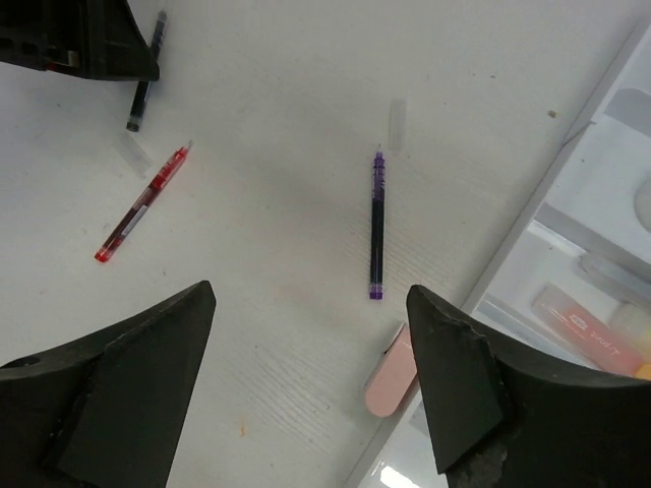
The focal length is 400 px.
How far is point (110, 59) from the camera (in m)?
0.28
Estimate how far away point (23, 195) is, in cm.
34.5
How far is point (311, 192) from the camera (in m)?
0.32
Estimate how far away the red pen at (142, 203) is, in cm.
33.0
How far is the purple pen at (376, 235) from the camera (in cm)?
31.6
